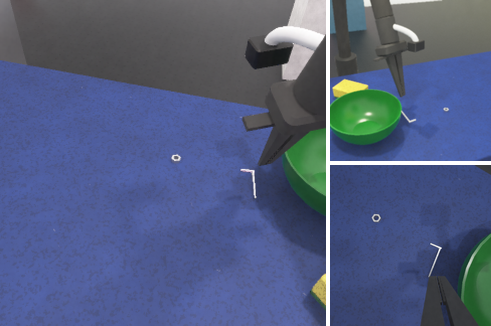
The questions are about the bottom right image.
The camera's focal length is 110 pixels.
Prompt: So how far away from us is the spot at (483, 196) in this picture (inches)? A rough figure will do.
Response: About 8 in

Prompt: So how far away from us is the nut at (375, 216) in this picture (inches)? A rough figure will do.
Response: About 8 in

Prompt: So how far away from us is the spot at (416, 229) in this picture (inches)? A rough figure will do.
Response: About 8 in

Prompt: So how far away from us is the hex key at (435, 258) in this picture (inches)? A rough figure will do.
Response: About 8 in

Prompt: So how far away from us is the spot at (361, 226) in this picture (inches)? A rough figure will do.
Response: About 8 in

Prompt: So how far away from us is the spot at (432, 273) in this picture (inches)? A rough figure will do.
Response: About 8 in

